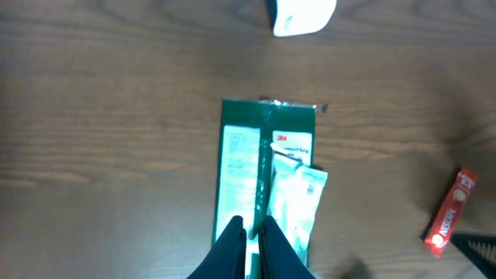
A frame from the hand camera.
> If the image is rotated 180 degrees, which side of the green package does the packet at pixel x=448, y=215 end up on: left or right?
Left.
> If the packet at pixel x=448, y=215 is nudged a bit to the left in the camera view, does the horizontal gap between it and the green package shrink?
Yes.
